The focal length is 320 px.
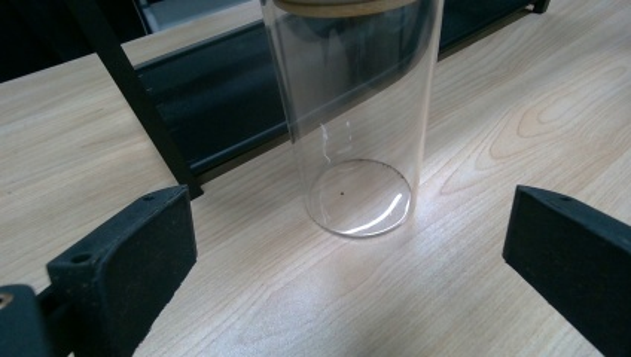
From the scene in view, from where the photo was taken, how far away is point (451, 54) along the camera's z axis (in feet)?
0.987

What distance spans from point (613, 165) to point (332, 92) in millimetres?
178

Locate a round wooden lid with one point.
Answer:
[346, 8]

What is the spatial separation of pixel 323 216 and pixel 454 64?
0.685ft

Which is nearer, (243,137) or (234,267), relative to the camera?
(234,267)

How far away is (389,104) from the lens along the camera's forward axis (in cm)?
11.5

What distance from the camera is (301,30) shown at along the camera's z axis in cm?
9.9

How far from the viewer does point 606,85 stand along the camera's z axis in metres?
0.235

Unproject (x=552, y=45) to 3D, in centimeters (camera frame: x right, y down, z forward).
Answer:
(21.3, -12.0, 28.8)

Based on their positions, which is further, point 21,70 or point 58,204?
point 21,70

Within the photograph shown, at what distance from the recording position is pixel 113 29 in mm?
1767

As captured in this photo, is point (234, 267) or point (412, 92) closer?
point (412, 92)

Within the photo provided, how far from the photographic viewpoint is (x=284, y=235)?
17.7 centimetres

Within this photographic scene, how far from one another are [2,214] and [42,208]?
0.092 feet

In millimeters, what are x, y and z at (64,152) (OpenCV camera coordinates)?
(-208, -22, 266)

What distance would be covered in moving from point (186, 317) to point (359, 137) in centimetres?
11.5

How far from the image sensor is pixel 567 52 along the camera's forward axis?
275mm

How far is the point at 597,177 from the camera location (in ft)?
0.580
